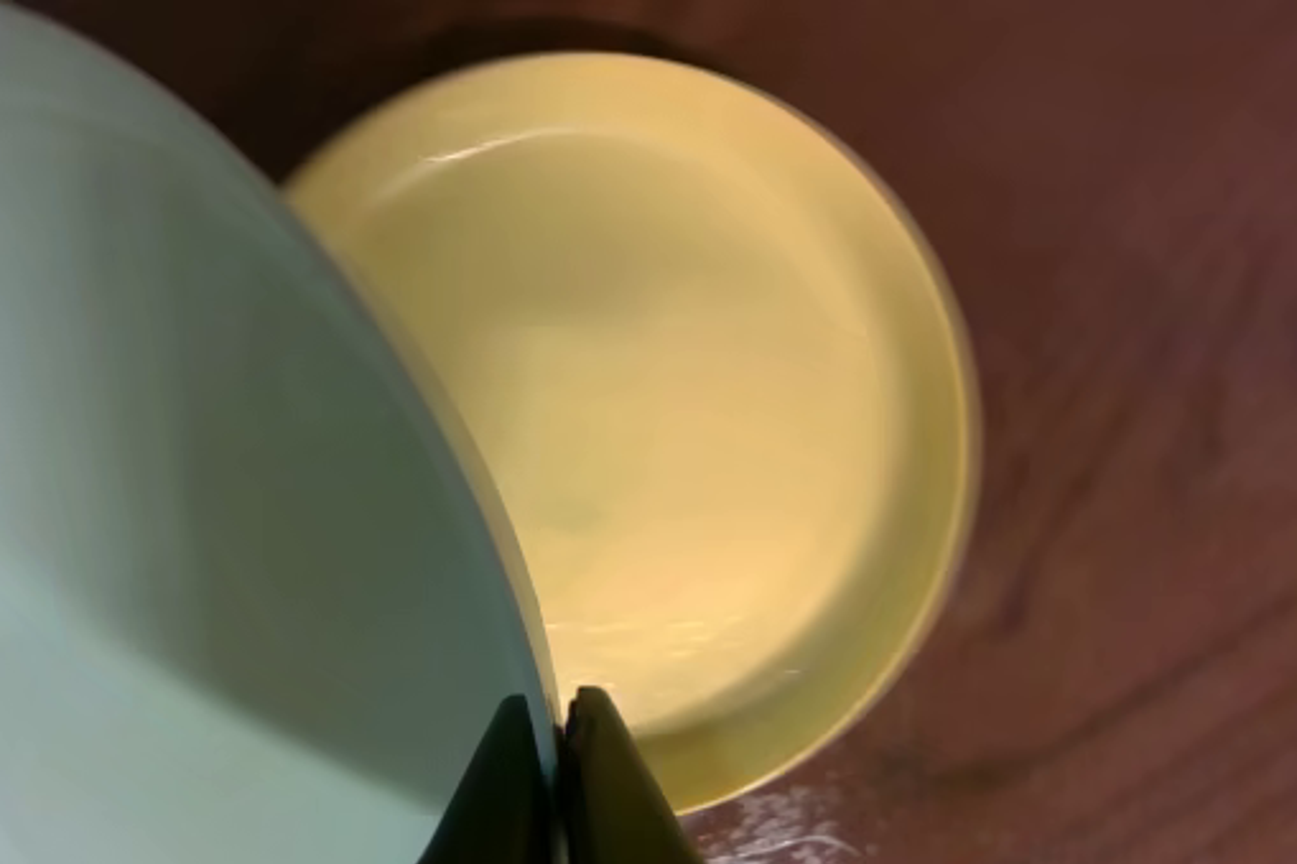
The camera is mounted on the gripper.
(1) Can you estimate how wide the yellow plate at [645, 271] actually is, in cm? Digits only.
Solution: 12.5
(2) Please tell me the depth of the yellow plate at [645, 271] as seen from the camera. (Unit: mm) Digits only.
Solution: 219
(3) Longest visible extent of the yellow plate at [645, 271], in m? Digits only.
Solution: 0.179
